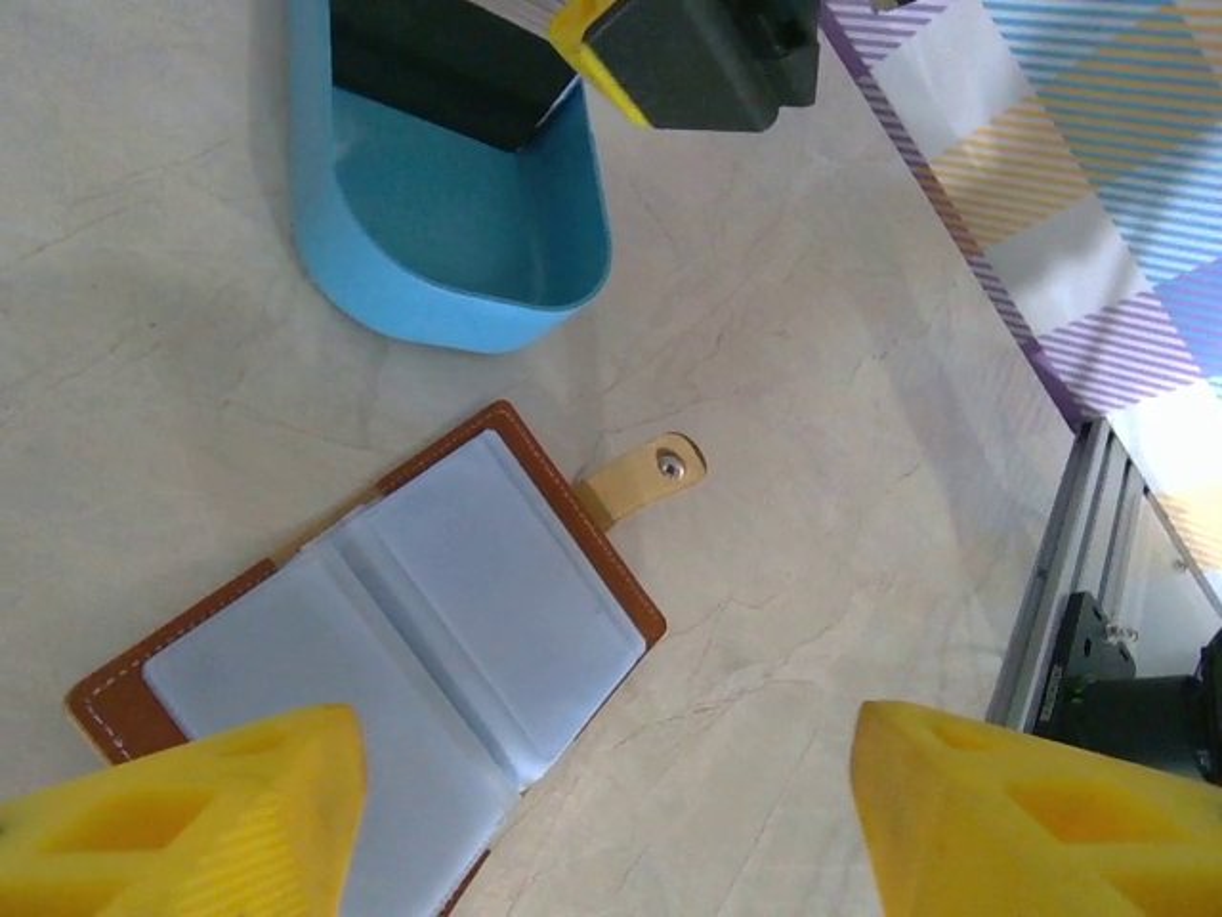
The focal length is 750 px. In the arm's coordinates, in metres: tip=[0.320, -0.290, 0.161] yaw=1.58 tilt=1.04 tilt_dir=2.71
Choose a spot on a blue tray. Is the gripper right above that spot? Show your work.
Blue tray: at (447, 239)
Spot straight below the gripper: (292, 780)
Offset right in the picture ≈ 0.024 m
Offset up in the picture ≈ 0.186 m
Picture right, in the arm's axes = (cos(yaw), sin(yaw)) = (cos(1.58), sin(1.58)) = (-0.009, 1.000)
Picture up, in the arm's axes = (-sin(yaw), cos(yaw)) = (-1.000, -0.009)
Move = offset right × picture right + offset up × picture up = 0.024 × (-0.009, 1.000) + 0.186 × (-1.000, -0.009) = (-0.186, 0.022) m
Target = tip + move = (0.320, -0.290) + (-0.186, 0.022) = (0.134, -0.268) m
Length of the move = √((-0.186)² + 0.022²) = 0.187 m
Lined up (within 0.02 m)? 0.187 ≥ 0.02, so no
